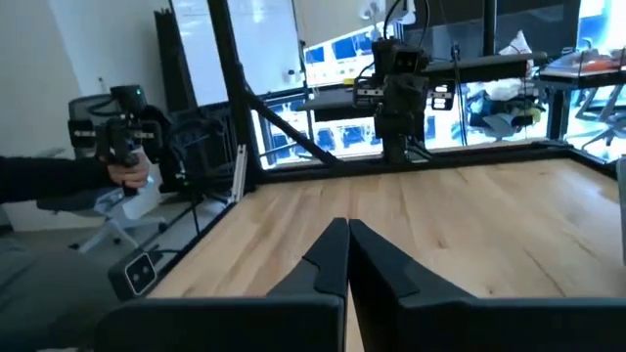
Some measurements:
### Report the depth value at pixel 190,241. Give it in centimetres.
54.8 cm.

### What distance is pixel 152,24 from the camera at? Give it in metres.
2.566 m.

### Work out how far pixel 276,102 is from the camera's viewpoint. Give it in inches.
119.6 in.

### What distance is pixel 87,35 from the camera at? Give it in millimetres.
2212 mm.

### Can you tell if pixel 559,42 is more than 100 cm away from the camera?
Yes.

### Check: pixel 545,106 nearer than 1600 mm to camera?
No.

